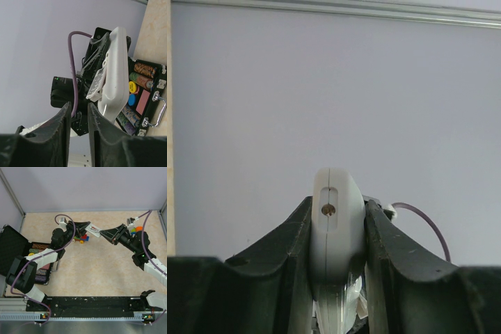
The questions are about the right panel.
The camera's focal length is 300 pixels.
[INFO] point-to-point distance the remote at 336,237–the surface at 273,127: 0.671 m
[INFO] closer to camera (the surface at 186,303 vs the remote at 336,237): the surface at 186,303
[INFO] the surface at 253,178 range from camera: 0.753 m
